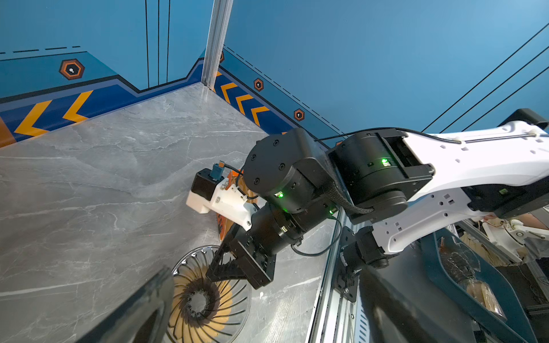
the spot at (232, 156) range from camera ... 61.8 cm
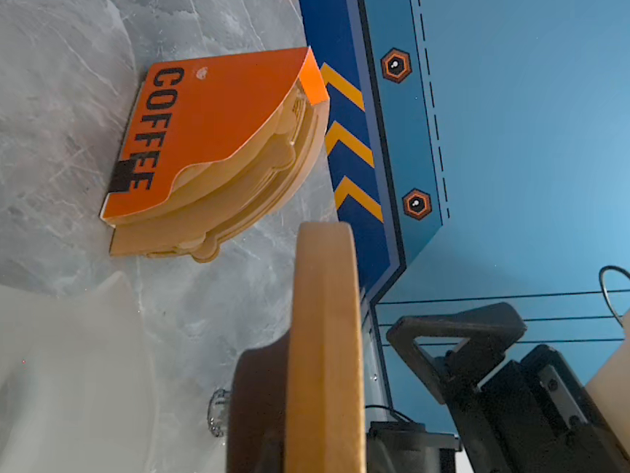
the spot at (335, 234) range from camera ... 10.2 cm
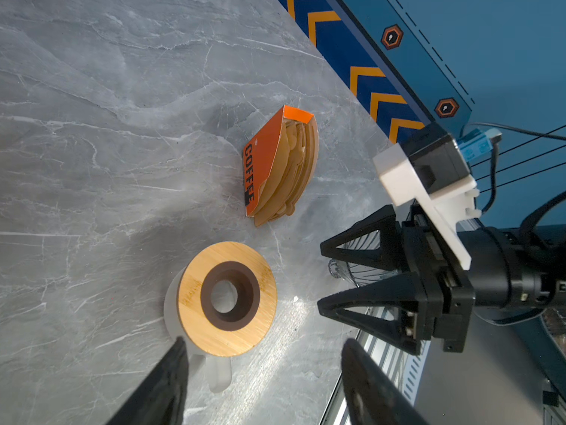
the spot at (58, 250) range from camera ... 25.8 cm
